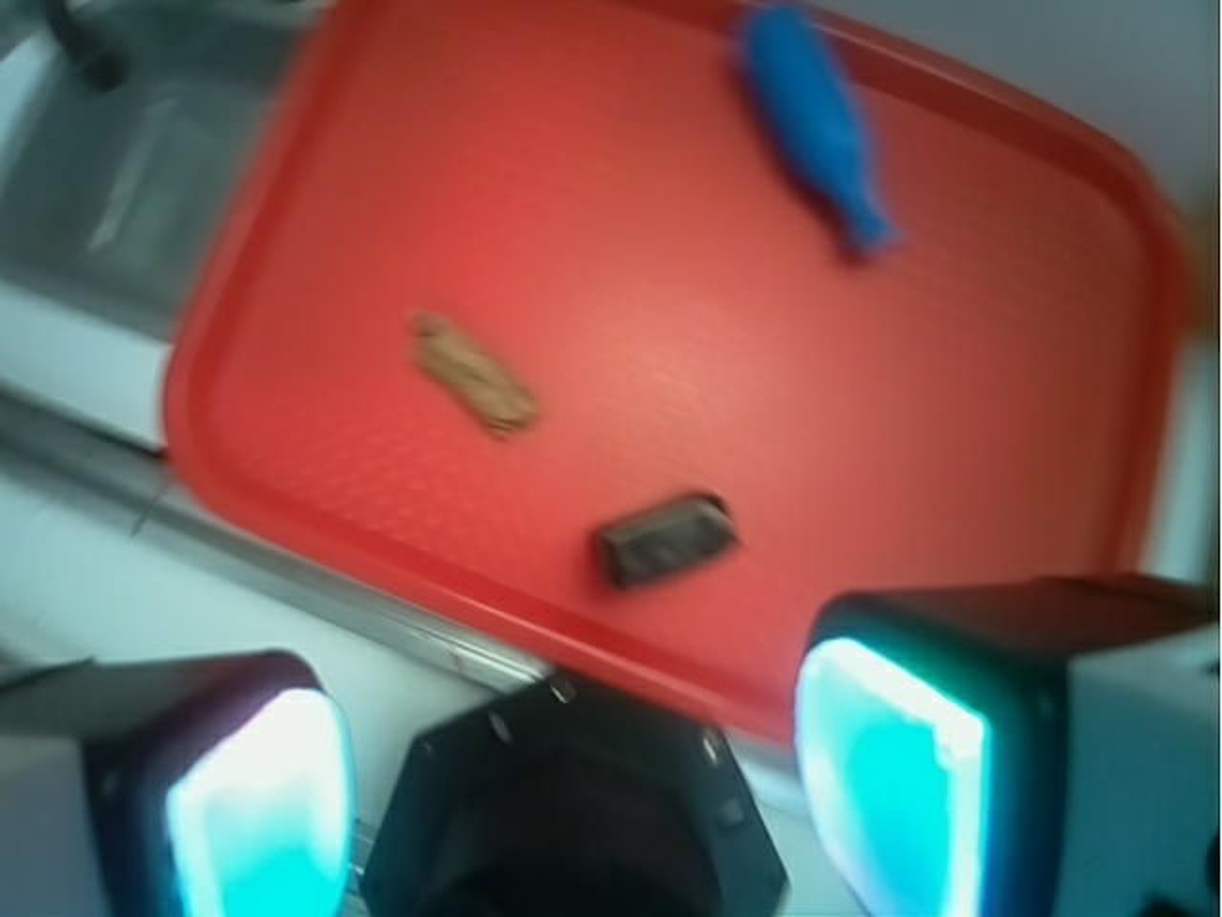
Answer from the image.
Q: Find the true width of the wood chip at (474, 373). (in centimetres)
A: 2.3 centimetres
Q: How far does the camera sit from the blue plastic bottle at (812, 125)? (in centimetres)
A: 25.1 centimetres
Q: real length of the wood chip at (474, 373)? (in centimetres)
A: 6.4 centimetres
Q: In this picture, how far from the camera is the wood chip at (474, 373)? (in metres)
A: 0.256 metres
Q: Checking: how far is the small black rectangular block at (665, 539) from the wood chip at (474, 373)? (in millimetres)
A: 102 millimetres
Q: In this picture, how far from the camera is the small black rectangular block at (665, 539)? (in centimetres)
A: 22.4 centimetres
